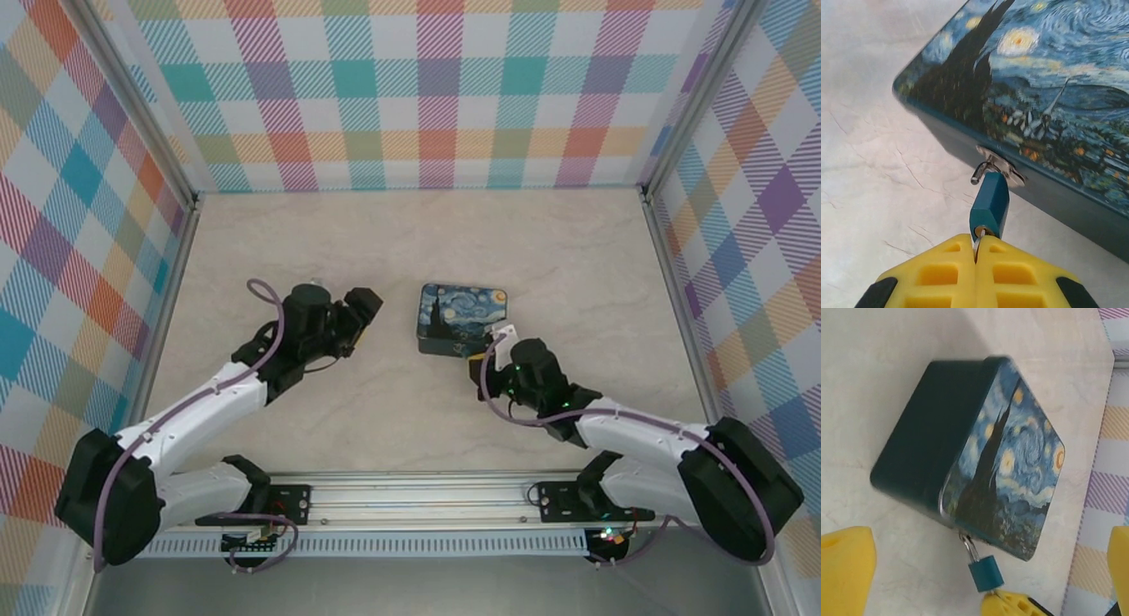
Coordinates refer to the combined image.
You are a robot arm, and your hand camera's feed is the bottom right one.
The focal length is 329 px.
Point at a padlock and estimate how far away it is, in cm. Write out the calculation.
Position in the image: (986, 572)
Edges: (968, 565), (993, 556)
Span in the image = sqrt((993 - 968)^2 + (565 - 556)^2) = 27 px
True span ≈ 2.3 cm
Depth = focal length * true span / span in the image = 329 * 2.3 / 27 = 28.0 cm
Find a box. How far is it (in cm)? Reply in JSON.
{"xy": [977, 445], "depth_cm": 22.9}
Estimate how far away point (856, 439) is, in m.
0.23
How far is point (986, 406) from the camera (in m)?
0.23
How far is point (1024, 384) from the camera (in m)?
0.28
